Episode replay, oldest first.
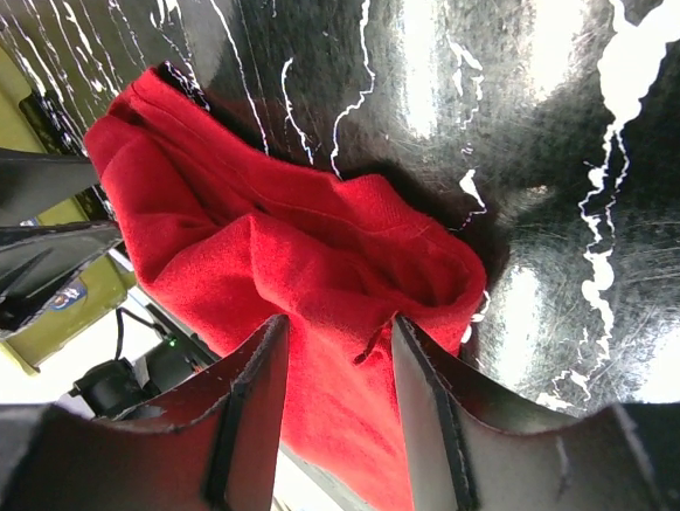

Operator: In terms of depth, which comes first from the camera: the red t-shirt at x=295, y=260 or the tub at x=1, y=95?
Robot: The red t-shirt
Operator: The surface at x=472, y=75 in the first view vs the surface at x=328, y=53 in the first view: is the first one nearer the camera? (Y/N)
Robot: Y
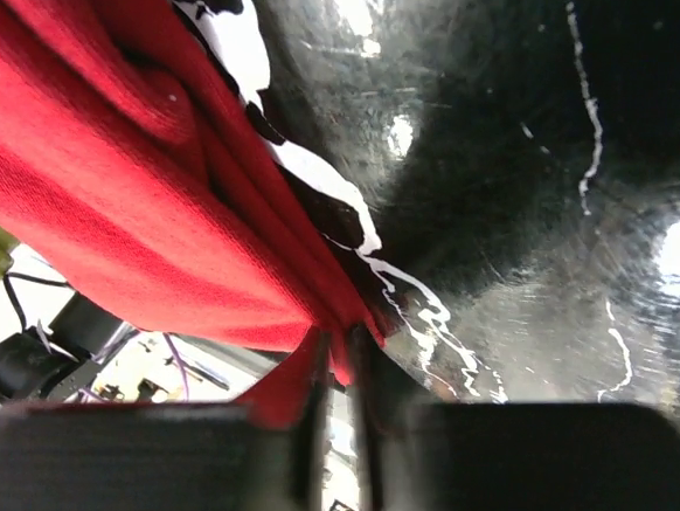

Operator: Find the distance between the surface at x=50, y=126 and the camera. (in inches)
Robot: 3.2 inches
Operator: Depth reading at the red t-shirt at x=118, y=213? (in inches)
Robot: 4.1 inches
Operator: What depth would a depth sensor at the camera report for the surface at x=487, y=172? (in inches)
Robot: 2.7 inches
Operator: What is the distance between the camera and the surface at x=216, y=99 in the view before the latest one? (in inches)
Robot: 8.1 inches
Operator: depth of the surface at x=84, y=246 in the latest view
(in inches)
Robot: 4.9 inches
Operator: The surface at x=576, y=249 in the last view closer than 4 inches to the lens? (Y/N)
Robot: Y
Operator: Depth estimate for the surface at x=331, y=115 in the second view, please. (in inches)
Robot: 3.0 inches
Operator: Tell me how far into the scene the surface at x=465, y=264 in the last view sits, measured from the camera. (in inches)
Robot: 3.7 inches
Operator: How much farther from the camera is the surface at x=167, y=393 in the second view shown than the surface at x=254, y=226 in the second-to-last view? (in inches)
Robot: 52.0 inches
